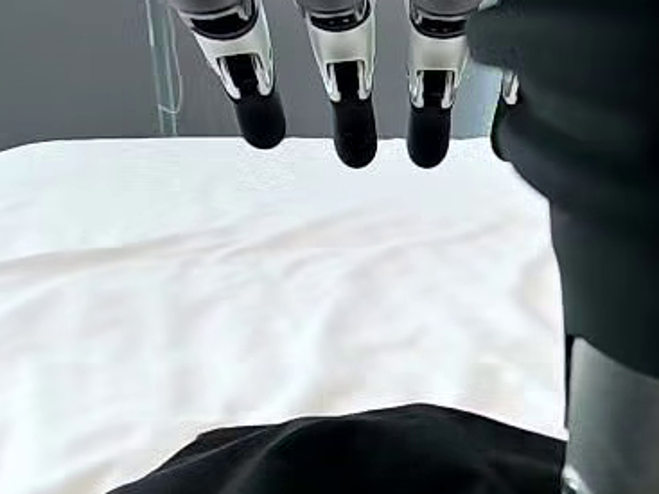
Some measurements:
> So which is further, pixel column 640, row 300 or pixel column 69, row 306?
pixel column 69, row 306
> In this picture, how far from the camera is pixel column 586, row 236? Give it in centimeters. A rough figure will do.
6 cm
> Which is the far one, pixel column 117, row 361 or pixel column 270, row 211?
pixel column 270, row 211
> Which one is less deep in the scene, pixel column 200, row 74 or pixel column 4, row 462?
pixel column 4, row 462
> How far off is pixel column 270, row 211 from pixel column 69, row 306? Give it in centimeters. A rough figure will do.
20 cm
